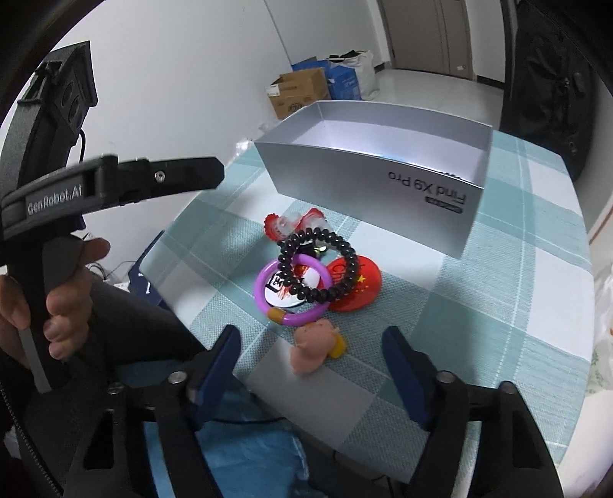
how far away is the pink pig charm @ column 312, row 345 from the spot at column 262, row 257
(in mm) 93 mm.
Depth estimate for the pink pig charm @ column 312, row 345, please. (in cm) 11.9 cm.
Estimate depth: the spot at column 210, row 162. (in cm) 10.9 cm.
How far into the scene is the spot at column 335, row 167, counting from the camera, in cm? 15.0 cm.
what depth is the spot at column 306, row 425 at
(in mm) 110 mm.
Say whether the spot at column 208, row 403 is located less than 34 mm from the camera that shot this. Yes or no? No.
